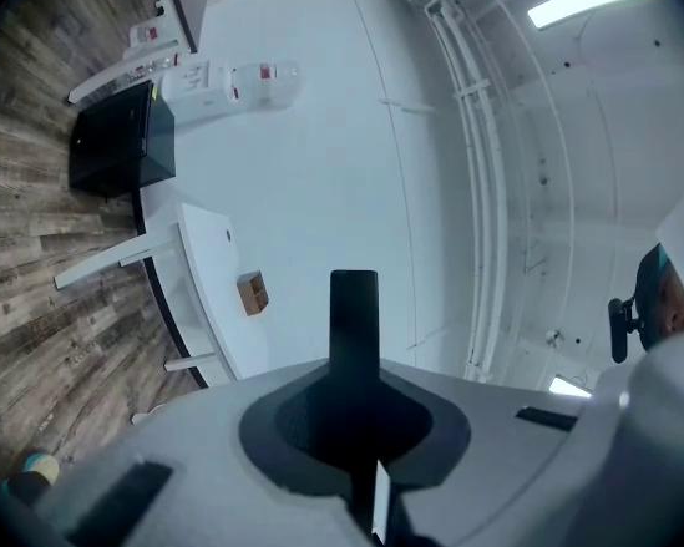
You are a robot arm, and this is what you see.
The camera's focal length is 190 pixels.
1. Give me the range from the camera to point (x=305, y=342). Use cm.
149.0
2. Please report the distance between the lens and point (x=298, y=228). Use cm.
128.6
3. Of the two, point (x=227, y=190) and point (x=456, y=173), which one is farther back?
point (x=456, y=173)
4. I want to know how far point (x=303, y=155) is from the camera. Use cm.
118.2
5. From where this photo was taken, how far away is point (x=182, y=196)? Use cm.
96.7
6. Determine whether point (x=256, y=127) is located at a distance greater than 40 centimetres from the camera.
Yes.
